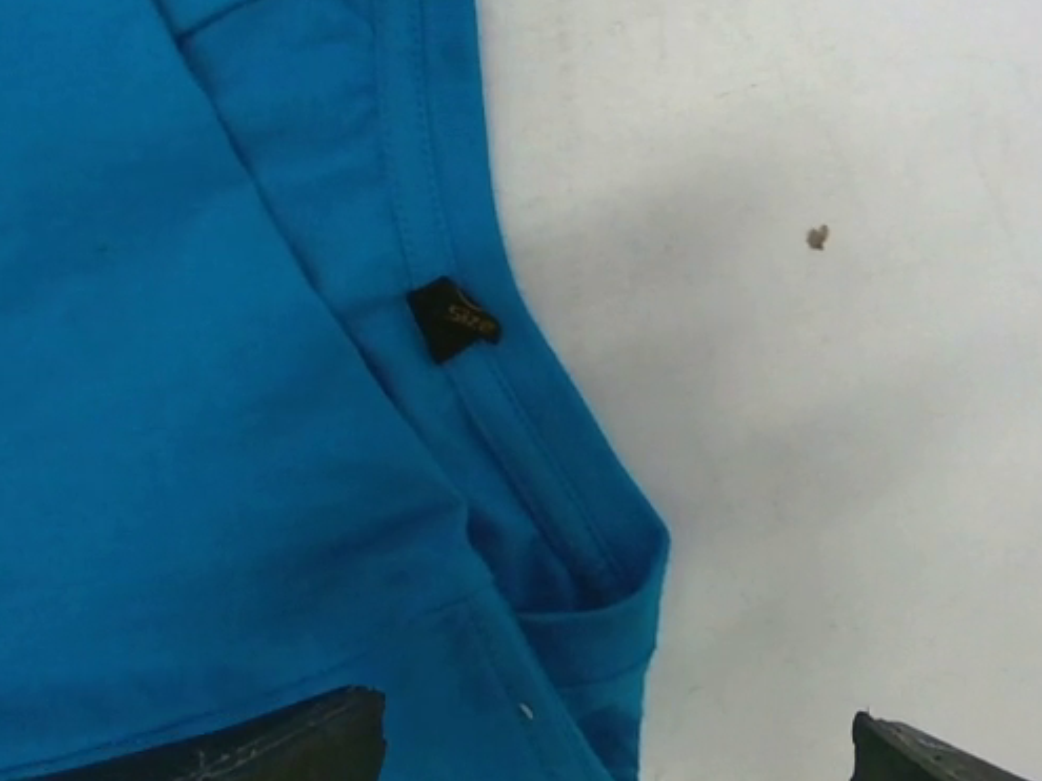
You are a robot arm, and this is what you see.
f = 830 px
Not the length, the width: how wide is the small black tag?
0.5 inches
